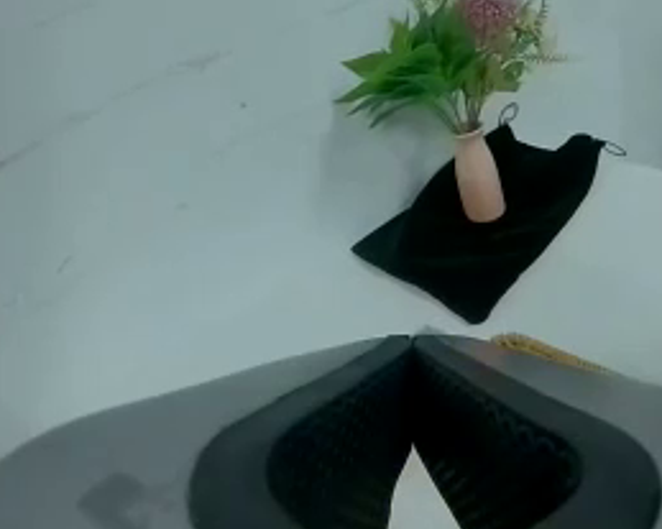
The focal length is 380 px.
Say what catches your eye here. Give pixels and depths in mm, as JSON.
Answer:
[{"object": "black cloth", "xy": [497, 228], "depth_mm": 455}]

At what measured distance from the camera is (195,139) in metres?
0.420

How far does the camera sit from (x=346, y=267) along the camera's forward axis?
0.524 meters

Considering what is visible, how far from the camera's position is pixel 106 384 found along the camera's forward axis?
501 mm

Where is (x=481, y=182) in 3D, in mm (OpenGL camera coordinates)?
(190, 98, -455)

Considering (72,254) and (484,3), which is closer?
(484,3)

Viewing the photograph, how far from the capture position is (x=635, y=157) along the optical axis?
32.44 inches

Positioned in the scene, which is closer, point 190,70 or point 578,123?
point 190,70

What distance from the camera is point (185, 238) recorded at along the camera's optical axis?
0.465 m

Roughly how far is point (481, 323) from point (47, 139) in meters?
0.483

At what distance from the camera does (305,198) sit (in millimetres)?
500

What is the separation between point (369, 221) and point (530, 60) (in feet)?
1.021

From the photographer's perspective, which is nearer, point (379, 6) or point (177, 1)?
point (177, 1)

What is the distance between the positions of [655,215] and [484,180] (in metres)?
0.215

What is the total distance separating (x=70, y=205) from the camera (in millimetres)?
399

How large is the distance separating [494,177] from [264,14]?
352 mm

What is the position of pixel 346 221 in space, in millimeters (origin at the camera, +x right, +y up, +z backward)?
(21, 59, -538)

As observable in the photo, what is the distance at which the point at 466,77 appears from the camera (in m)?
0.376
